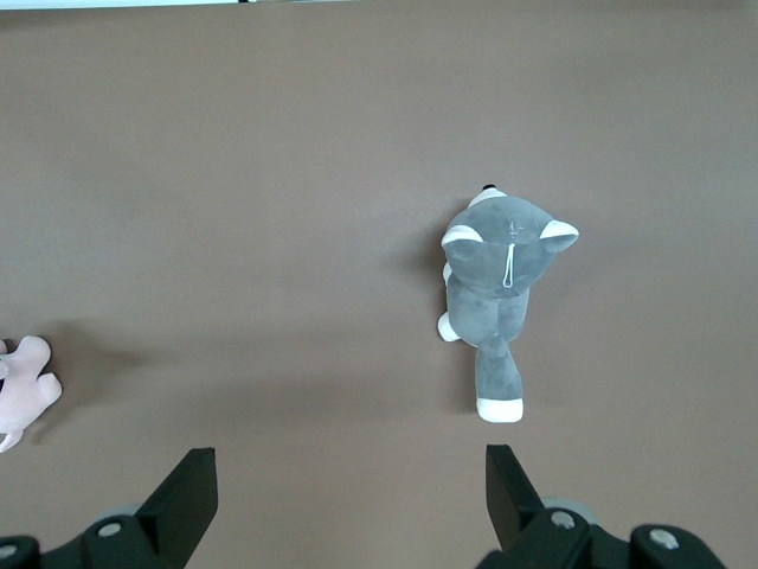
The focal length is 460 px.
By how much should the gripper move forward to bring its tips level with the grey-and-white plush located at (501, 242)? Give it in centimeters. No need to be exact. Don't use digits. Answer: thirty-one centimetres
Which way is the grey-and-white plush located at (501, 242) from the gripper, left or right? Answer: right
